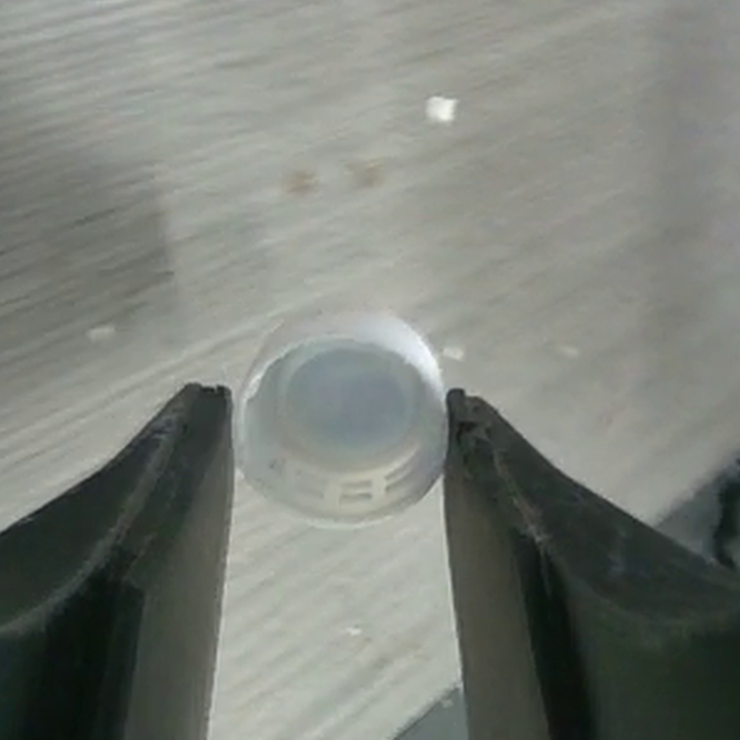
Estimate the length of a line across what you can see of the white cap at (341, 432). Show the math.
True size ~ 3.1 cm
Endpoints: (341, 315), (341, 524)
Apparent size = 524 - 315 = 209 px
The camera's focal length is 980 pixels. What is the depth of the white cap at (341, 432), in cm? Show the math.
Distance from the camera = focal length * true size / apparent size = 980 * 3.1 / 209 = 14.5 cm
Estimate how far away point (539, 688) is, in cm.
7.3
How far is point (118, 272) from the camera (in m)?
0.159
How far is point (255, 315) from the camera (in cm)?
18.3
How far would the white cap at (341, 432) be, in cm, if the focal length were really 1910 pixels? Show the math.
Distance from the camera = focal length * true size / apparent size = 1910 * 3.1 / 209 = 28.3 cm
